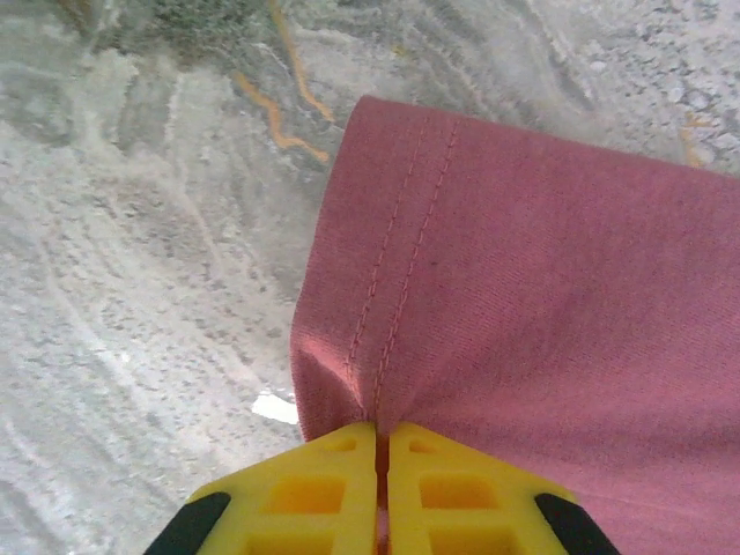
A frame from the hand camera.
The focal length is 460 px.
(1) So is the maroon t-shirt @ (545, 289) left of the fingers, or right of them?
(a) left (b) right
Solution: (b)
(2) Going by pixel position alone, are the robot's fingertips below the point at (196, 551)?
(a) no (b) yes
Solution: (a)
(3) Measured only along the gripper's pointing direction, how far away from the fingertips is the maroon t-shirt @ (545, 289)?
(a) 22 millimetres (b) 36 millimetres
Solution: (a)
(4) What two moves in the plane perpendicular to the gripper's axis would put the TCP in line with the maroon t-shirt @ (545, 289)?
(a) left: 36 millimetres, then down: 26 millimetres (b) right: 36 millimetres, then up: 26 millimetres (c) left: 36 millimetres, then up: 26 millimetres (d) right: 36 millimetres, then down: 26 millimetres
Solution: (b)
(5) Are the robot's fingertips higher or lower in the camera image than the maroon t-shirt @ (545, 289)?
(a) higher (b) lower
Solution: (b)
